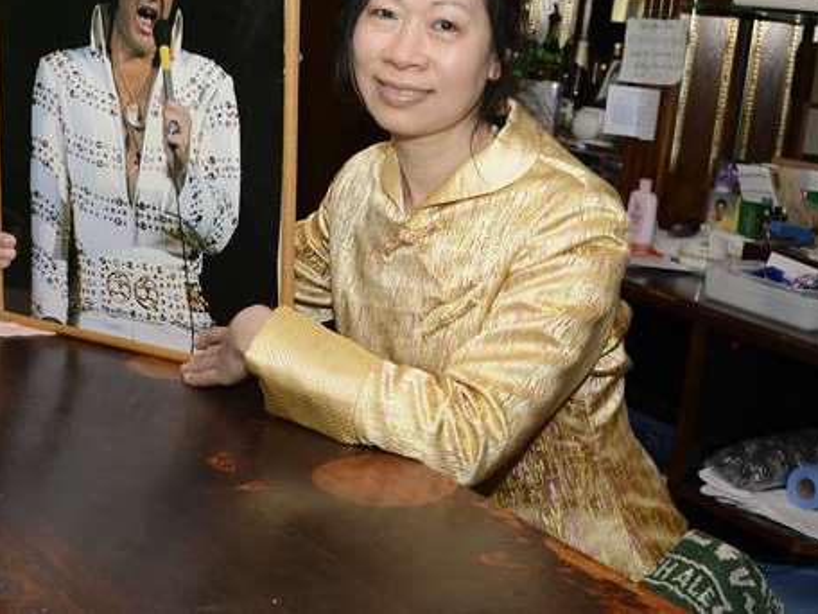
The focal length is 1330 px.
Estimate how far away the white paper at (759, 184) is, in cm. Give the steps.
Edges: (738, 184), (774, 184)
Physical size ≈ 9.4 cm
Apparent size = 774 − 738 = 36 px
Depth = focal length × physical size / apparent size = 1330 × 9.4 / 36 = 347.3 cm
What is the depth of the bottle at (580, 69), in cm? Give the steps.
Edges: (583, 39), (577, 108)
Physical size ≈ 20.7 cm
Apparent size = √((583 − 577)² + (108 − 39)²) = 69 px
Depth = focal length × physical size / apparent size = 1330 × 20.7 / 69 = 399.0 cm
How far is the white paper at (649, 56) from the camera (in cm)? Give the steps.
Edges: (622, 52), (686, 52)
Physical size ≈ 17.1 cm
Apparent size = 686 − 622 = 64 px
Depth = focal length × physical size / apparent size = 1330 × 17.1 / 64 = 355.4 cm
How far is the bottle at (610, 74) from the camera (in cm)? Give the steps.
Edges: (622, 44), (595, 104)
Physical size ≈ 18.9 cm
Apparent size = √((622 − 595)² + (104 − 44)²) = 66 px
Depth = focal length × physical size / apparent size = 1330 × 18.9 / 66 = 380.9 cm
